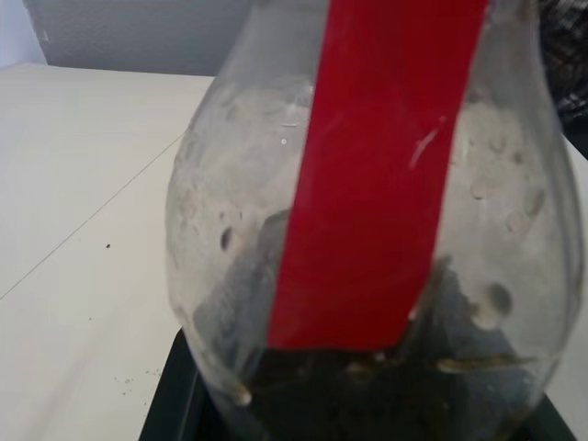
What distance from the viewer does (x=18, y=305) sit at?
20.7cm

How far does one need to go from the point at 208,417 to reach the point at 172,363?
0.038 feet

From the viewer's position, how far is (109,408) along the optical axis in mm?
161

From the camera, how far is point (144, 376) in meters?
0.172

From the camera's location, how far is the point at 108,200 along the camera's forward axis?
0.293 meters

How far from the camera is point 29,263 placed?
0.235 m

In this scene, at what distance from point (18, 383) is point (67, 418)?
0.112 feet

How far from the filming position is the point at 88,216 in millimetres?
276

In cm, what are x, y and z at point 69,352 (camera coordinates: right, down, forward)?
(-11.3, 6.5, 18.2)

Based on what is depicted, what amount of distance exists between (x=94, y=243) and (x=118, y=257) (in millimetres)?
28

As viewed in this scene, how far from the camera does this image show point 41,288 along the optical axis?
0.713ft

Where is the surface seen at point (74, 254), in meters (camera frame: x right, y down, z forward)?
(-0.147, 0.020, 0.242)

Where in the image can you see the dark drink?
[367,395]

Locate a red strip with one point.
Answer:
(386,174)

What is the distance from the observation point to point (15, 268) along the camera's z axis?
232 mm

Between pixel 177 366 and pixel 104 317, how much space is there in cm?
15.9
